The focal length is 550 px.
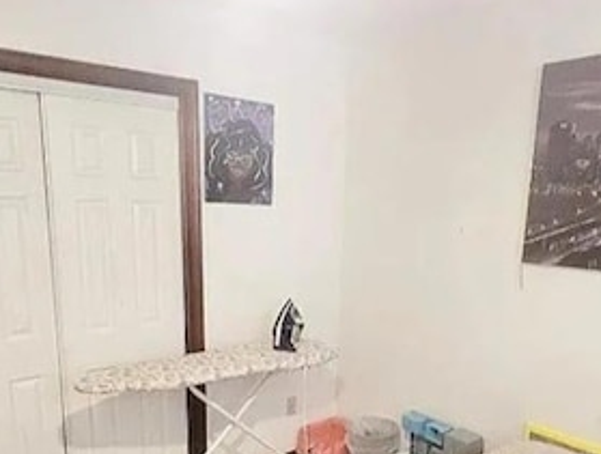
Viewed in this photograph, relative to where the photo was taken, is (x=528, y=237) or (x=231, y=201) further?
(x=231, y=201)

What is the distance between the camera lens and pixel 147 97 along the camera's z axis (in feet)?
8.24

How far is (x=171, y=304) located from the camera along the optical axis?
2.59 meters

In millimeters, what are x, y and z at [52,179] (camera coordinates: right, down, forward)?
(-992, -162, 2292)

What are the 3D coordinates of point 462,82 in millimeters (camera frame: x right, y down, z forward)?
(716, -604, 2589)

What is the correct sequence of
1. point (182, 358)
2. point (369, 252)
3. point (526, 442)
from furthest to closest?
point (369, 252) → point (182, 358) → point (526, 442)

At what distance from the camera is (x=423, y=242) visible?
2.72 m

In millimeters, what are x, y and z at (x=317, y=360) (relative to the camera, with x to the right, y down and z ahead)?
(82, 666, 2599)

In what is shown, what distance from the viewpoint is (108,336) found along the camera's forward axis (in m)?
2.42

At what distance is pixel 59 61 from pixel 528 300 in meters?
2.10

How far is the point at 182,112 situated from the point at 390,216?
112 centimetres

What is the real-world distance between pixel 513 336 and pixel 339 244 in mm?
1154

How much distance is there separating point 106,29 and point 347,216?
4.81ft

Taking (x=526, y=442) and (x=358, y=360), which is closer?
(x=526, y=442)

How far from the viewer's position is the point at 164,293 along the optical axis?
2571mm

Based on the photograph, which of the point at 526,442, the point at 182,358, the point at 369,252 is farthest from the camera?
the point at 369,252

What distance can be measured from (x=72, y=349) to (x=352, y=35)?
79.3 inches

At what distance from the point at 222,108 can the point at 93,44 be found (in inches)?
23.4

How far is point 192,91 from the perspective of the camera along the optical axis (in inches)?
102

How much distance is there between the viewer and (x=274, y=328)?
9.29 feet

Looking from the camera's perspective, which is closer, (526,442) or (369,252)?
(526,442)

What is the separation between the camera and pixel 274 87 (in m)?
2.87

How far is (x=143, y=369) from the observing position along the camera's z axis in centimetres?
226
